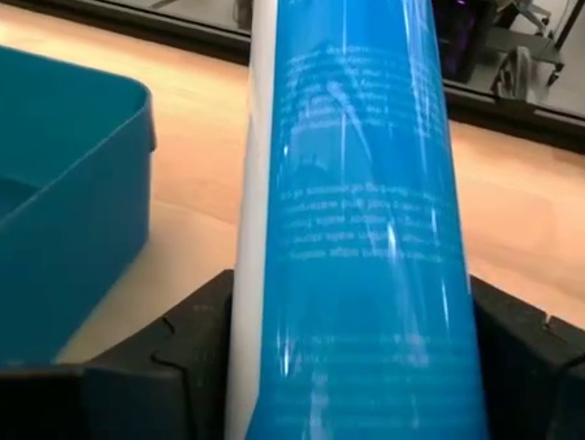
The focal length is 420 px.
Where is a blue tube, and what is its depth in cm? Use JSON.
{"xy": [367, 372], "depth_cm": 6.4}
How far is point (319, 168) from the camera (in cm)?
7.6
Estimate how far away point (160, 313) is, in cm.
18.0
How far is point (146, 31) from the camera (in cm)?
38.1
